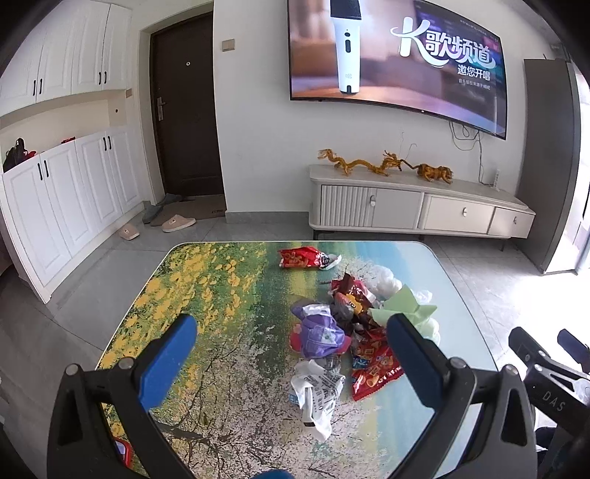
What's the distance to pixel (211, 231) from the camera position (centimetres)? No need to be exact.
About 151 cm
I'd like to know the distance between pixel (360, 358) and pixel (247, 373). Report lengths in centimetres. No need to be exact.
About 13 cm
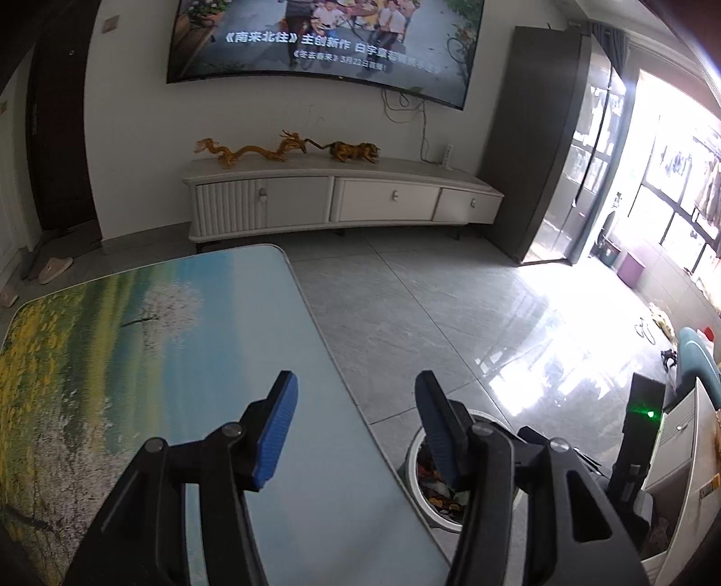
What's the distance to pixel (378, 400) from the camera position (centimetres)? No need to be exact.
About 77 cm
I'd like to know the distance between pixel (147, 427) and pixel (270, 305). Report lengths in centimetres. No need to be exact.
About 21 cm
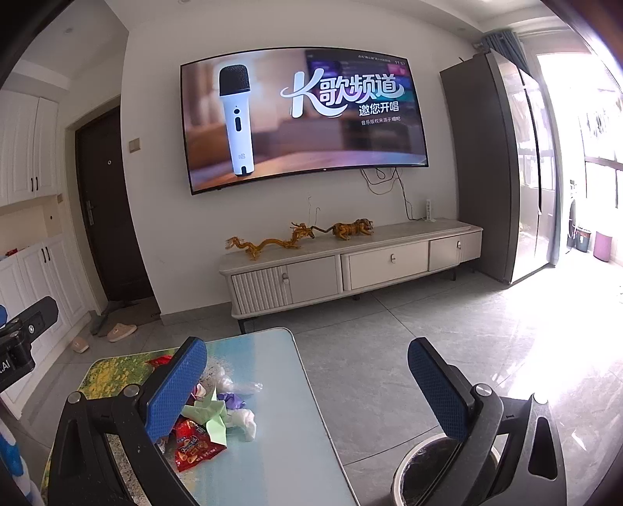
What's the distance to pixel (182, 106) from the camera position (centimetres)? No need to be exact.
About 100 cm
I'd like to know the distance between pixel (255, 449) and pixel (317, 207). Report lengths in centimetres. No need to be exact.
About 135 cm
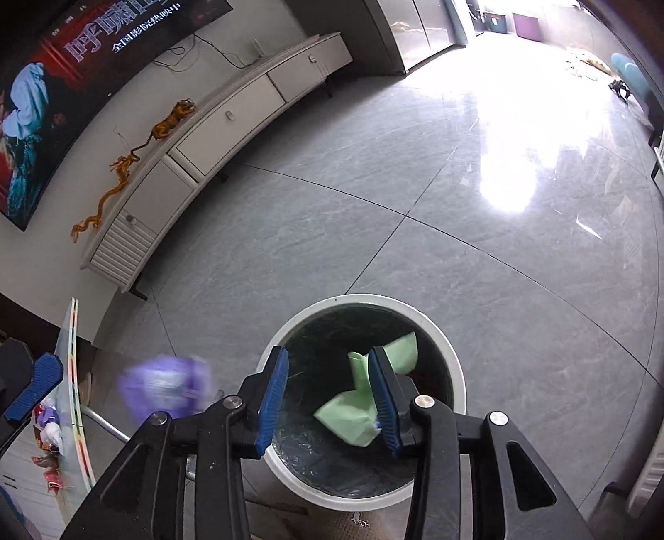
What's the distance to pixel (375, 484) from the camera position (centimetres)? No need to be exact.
About 23 cm
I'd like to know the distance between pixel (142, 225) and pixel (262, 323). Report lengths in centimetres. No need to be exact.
About 77 cm
